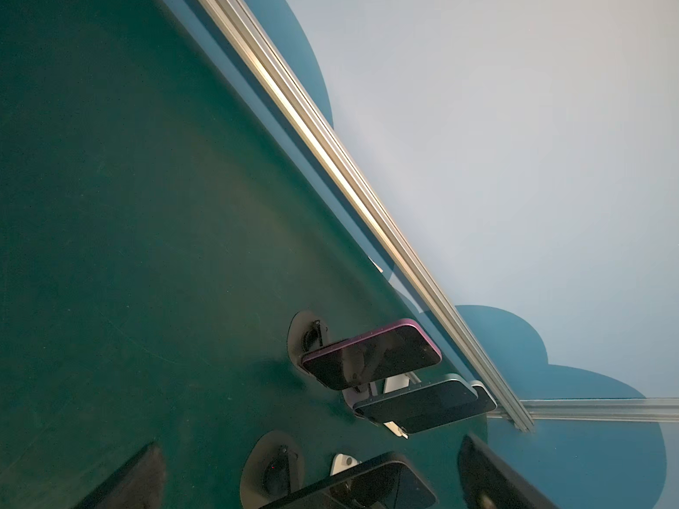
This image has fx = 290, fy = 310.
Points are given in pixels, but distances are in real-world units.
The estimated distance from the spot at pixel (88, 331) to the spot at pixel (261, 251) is 19.9 centimeters.
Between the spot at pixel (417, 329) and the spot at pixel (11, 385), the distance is 31.2 centimeters.
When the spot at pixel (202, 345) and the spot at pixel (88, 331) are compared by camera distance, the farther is the spot at pixel (202, 345).
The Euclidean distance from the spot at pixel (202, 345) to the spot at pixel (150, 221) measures 12.6 centimeters.
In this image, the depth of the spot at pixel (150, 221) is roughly 27.5 centimeters.
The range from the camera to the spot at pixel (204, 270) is 30.3 centimeters.
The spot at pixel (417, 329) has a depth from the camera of 27.5 centimeters.
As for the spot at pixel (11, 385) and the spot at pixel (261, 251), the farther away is the spot at pixel (261, 251).
